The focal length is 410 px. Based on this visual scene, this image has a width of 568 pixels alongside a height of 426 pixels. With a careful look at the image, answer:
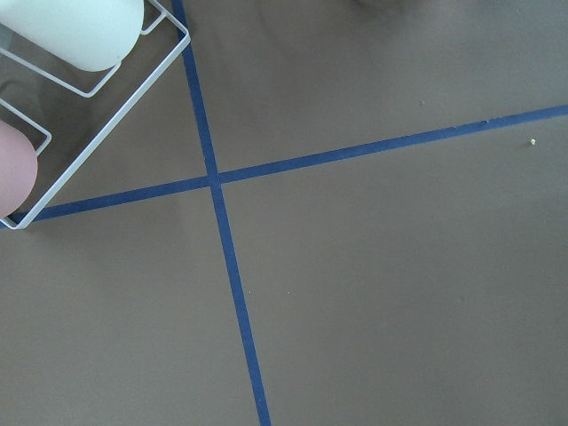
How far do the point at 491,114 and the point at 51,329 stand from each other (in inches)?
17.99

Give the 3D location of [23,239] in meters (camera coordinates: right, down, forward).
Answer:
(-0.232, 0.021, 0.367)

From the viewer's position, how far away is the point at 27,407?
14.42 inches

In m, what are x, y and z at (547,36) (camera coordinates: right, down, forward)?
(0.260, -0.177, 0.406)

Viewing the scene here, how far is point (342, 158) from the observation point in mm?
390

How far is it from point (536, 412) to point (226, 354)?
1.018ft

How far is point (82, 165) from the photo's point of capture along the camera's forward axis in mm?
372

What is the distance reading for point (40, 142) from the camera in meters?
0.367

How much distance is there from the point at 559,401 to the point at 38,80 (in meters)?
0.581

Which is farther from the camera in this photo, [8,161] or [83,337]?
[83,337]

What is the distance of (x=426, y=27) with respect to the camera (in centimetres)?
39.6

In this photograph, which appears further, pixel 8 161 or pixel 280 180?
pixel 280 180

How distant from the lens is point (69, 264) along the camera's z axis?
1.213 feet

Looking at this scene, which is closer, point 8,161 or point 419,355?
point 8,161

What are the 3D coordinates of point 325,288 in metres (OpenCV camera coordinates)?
(0.038, 0.069, 0.389)

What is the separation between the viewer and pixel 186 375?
37.8 centimetres

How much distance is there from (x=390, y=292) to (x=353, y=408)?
0.115 m

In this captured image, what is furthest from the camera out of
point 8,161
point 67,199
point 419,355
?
point 419,355

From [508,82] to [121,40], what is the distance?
0.352 metres

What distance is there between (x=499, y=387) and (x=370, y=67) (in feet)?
1.096

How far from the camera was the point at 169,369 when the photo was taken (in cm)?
37.7

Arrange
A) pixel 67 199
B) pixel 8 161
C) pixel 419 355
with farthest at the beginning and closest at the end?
pixel 419 355
pixel 67 199
pixel 8 161

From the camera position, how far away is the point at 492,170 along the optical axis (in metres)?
0.402
